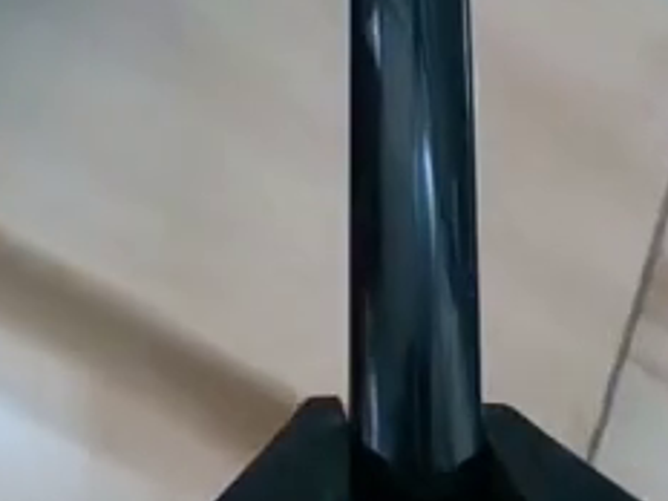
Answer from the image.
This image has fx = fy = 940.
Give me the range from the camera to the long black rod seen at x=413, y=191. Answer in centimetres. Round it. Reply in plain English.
The camera is separated from the long black rod seen at x=413, y=191 by 10 cm.
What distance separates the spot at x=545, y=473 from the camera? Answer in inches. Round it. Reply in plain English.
The spot at x=545, y=473 lies at roughly 3 in from the camera.
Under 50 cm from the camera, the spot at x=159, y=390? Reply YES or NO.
YES
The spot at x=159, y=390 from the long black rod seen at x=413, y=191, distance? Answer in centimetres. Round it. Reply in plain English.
The long black rod seen at x=413, y=191 lies at a distance from the spot at x=159, y=390 of about 19 cm.
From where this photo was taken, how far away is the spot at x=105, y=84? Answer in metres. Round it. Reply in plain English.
The spot at x=105, y=84 sits 0.25 m from the camera.
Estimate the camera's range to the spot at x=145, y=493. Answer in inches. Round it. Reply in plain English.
In camera coordinates, the spot at x=145, y=493 has a depth of 10 in.
